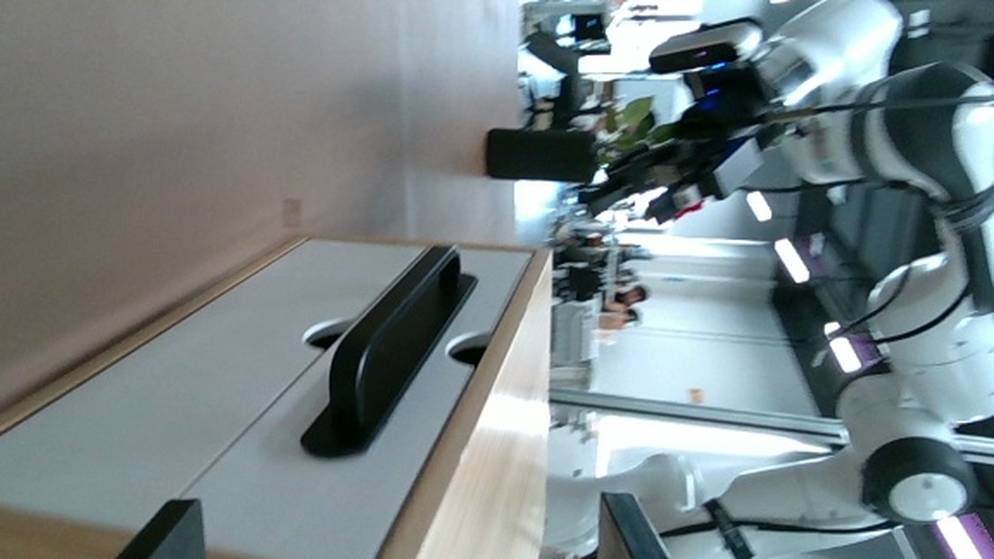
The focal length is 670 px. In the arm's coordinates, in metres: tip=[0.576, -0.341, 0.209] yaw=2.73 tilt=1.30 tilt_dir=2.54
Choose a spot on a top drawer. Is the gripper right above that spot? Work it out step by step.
Top drawer: at (261, 397)
Going straight down, the gripper lands: left of the image
Error right in the image ≈ 0.114 m
Error up in the image ≈ -0.042 m
Image right, in the arm's axes = (cos(yaw), sin(yaw)) = (cos(2.73), sin(2.73)) = (-0.916, 0.400)
Image up, in the arm's axes = (-sin(yaw), cos(yaw)) = (-0.400, -0.916)
Move = error right × image right + error up × image up = 0.114 × (-0.916, 0.400) + (-0.042) × (-0.400, -0.916) = (-0.088, 0.084) m
Goal = tip + move = (0.576, -0.341) + (-0.088, 0.084) = (0.488, -0.257) m
Length of the move = √((-0.088)² + 0.084²) = 0.122 m
Lined up (within 0.02 m)? 0.122 ≥ 0.02, so no
